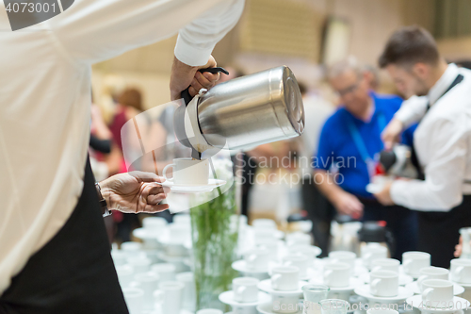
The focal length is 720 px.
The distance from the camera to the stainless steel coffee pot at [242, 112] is 1.41 m.
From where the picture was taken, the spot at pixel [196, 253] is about 2.04 m away.
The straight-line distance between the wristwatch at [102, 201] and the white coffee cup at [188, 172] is 0.24 m.
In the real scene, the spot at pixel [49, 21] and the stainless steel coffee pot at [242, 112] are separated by 0.40 m, point to point.
